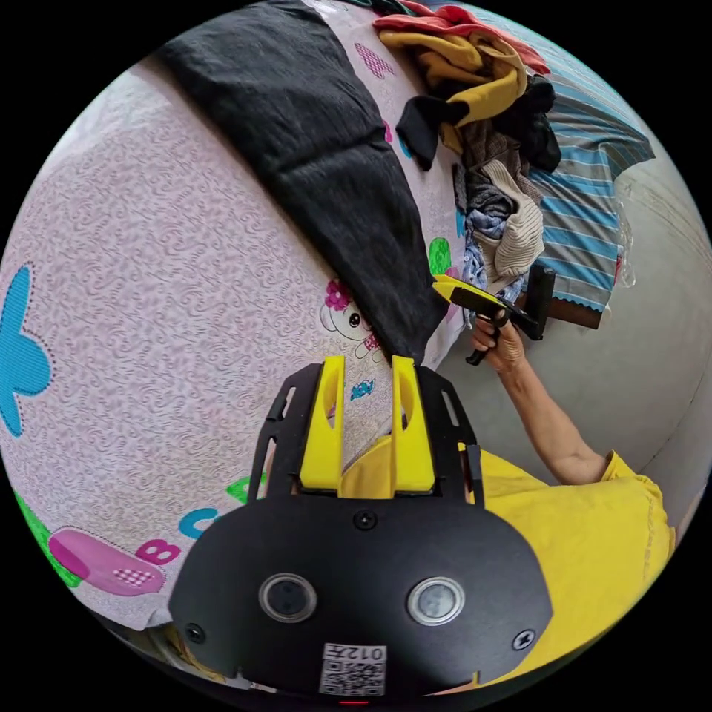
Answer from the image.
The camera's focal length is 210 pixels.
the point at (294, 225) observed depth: 12cm
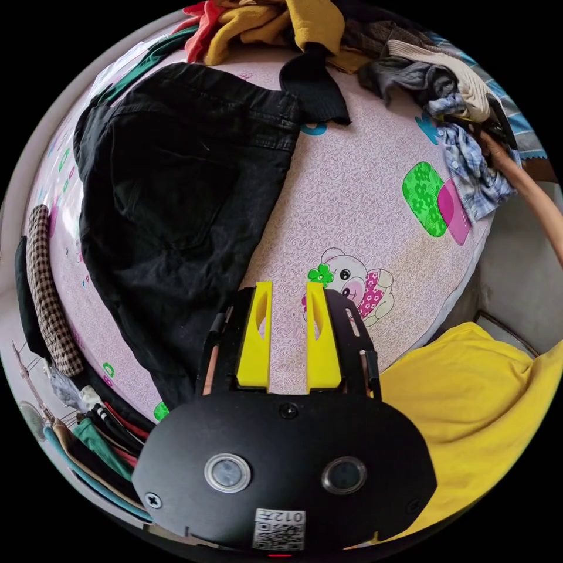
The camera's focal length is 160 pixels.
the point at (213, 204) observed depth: 18cm
